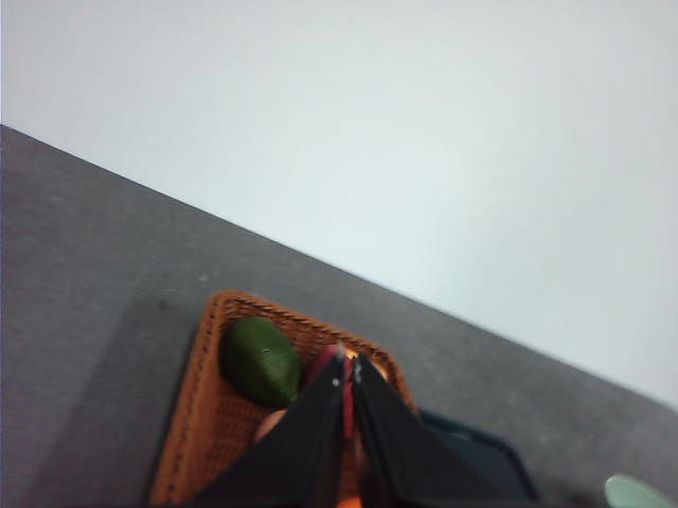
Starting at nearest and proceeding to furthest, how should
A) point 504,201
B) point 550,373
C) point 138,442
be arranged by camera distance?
1. point 138,442
2. point 504,201
3. point 550,373

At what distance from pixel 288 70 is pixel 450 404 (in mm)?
492

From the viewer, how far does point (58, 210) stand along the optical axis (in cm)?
53.7

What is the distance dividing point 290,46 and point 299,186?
19.8cm

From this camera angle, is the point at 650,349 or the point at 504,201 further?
the point at 650,349

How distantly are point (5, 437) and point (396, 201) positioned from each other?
1.935 feet

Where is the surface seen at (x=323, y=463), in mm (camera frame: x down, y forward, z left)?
(35, 81, 5)

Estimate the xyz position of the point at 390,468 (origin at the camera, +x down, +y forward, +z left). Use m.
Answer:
(0.034, 0.076, -0.006)

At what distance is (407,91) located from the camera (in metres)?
0.699

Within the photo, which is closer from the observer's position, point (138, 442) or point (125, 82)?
point (138, 442)

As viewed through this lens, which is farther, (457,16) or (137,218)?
(457,16)

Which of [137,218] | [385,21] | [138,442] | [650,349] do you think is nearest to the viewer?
[138,442]

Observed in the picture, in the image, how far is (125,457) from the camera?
31.9 centimetres

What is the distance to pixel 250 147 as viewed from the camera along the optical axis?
0.703m

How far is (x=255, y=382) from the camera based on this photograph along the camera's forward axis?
388 millimetres

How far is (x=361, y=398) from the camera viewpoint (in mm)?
100

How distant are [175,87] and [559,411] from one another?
73.7 centimetres

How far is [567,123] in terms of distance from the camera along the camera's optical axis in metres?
0.753

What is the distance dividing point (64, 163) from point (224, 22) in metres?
0.281

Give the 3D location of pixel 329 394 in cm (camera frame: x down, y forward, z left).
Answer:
(3.0, 10.1, 0.5)

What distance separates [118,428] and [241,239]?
1.311ft

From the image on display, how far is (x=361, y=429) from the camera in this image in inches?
3.69

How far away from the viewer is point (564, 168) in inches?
30.90
